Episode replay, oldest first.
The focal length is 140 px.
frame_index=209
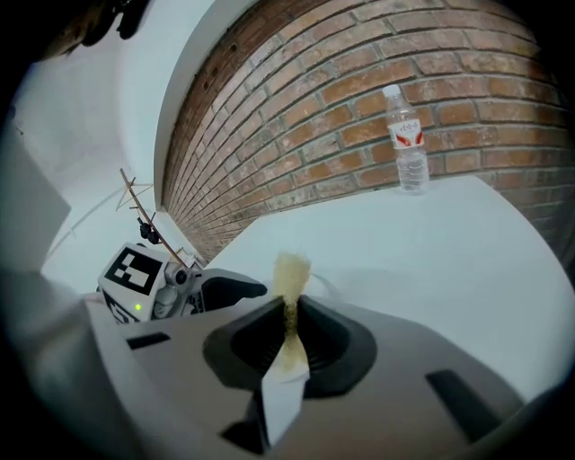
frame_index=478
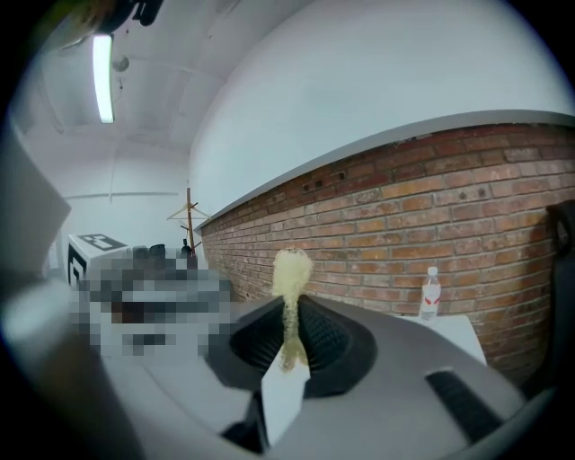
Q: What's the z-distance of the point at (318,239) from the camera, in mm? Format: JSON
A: {"estimate_mm": 662}
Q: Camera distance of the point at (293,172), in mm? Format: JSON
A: {"estimate_mm": 589}
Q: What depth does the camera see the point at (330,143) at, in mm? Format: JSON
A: {"estimate_mm": 433}
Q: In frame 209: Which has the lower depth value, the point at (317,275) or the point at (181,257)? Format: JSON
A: {"estimate": "point at (317,275)"}
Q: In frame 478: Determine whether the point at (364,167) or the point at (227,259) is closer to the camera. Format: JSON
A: {"estimate": "point at (364,167)"}
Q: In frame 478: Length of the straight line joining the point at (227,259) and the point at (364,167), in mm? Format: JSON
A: {"estimate_mm": 1491}
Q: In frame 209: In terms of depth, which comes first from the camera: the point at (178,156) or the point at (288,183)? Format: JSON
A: {"estimate": "point at (288,183)"}
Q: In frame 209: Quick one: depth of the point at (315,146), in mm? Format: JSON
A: {"estimate_mm": 343}
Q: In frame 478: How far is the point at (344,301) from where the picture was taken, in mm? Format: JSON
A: {"estimate_mm": 580}
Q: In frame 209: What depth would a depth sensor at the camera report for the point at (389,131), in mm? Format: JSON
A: {"estimate_mm": 204}
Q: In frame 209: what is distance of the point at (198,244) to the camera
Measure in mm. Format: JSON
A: {"estimate_mm": 1640}
